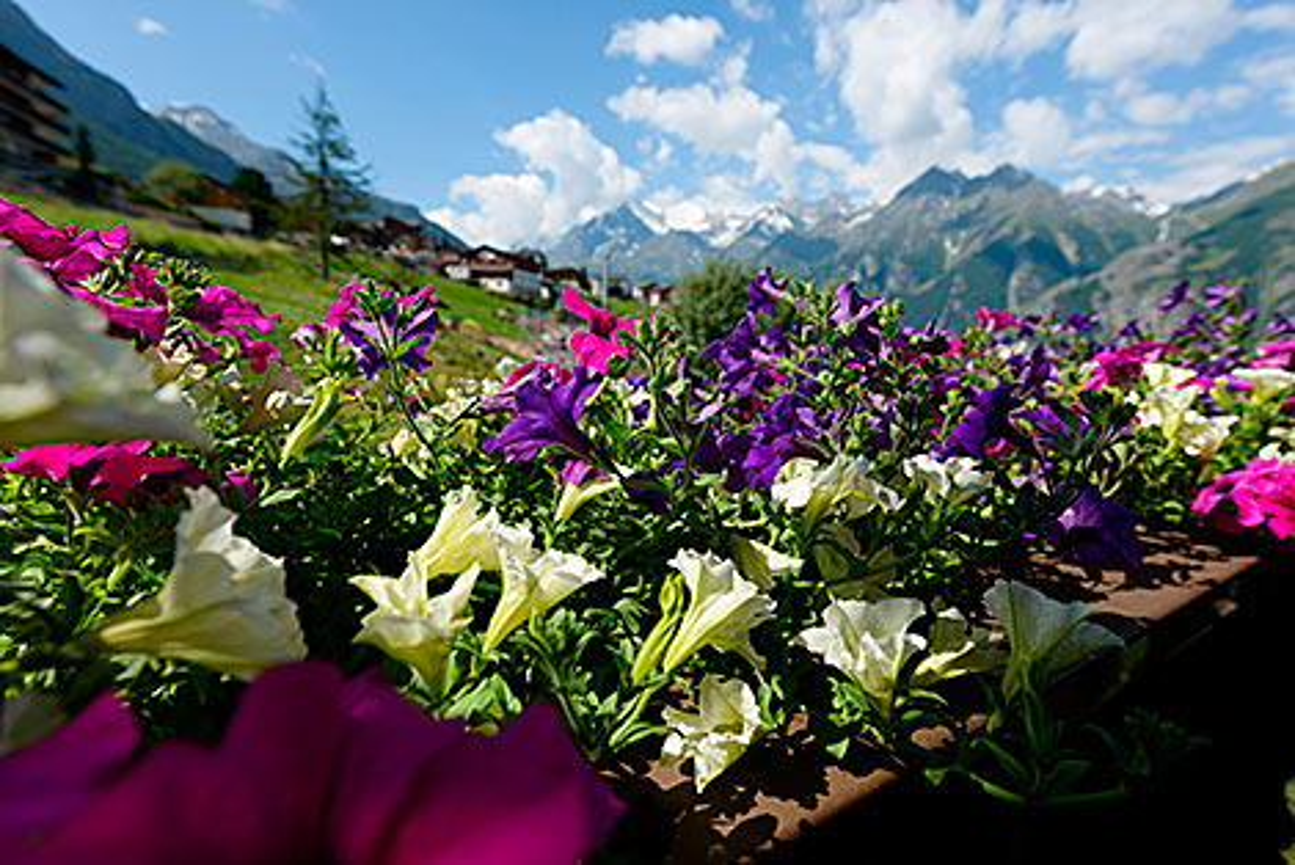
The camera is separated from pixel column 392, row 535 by 448 millimetres.
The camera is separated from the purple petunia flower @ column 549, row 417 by 392 millimetres.
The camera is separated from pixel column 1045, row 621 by 352 millimetres.
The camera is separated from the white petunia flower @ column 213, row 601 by 214 millimetres.
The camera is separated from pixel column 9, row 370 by 174 millimetres.
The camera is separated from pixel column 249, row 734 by 168 millimetres.
